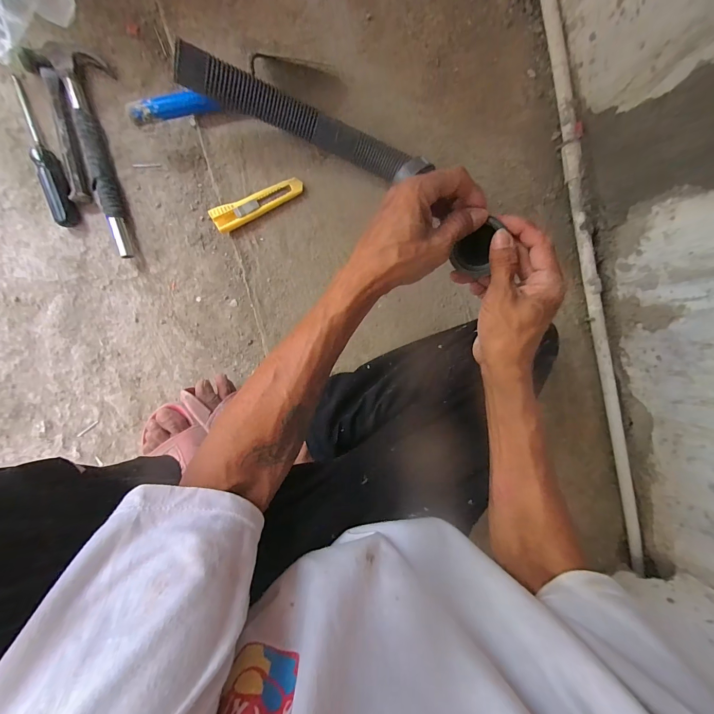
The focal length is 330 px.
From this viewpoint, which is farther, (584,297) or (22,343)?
(584,297)

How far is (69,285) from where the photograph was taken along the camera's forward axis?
494mm

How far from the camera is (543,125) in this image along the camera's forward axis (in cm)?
56.9

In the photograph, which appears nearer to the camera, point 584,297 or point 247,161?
point 247,161

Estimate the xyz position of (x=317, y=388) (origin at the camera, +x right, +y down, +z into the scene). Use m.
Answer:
(-0.033, 0.027, 0.283)

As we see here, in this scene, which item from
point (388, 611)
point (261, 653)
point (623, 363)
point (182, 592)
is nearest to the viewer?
point (182, 592)

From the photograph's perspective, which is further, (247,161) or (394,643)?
(247,161)

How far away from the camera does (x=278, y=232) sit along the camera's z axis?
1.650 feet

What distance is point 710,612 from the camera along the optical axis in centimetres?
51.1

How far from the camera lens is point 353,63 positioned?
51.3 centimetres

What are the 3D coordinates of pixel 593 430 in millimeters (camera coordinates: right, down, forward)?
(448, 139, 630)

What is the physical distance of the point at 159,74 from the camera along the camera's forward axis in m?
0.49

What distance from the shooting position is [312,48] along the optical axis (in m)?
0.51

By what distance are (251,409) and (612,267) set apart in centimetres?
63.8

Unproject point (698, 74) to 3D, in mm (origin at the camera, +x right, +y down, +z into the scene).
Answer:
(410, -339, 399)

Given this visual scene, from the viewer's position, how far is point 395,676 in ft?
0.66

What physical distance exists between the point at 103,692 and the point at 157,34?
2.363 feet

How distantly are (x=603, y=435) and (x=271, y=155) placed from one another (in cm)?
75.9

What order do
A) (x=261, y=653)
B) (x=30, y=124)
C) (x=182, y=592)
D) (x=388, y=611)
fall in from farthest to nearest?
(x=30, y=124)
(x=388, y=611)
(x=261, y=653)
(x=182, y=592)

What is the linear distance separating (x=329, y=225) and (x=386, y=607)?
47.6 cm

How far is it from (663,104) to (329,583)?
68.4 cm

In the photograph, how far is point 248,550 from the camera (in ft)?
0.72

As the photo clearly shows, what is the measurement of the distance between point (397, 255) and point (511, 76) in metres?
0.54
